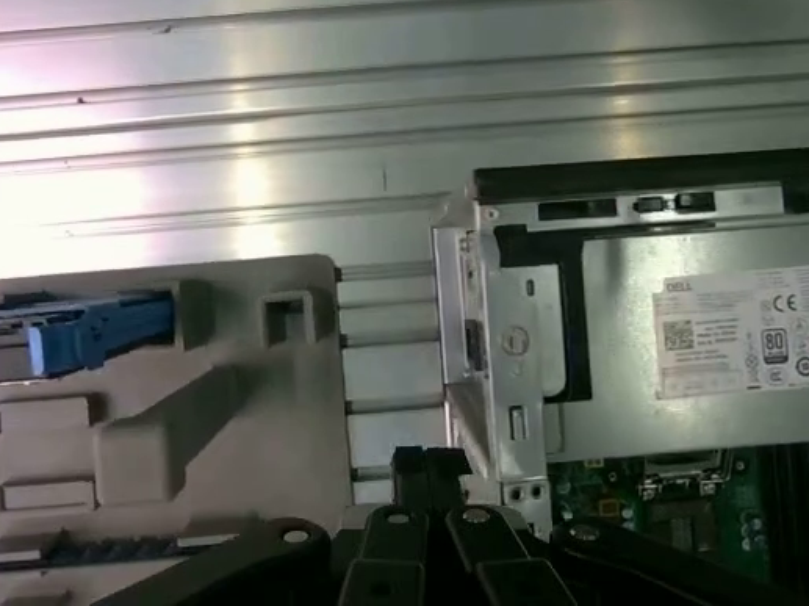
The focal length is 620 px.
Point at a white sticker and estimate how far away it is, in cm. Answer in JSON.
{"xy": [791, 328], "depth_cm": 21.7}
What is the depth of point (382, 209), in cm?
37.6
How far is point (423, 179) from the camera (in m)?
0.378
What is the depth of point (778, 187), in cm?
20.9
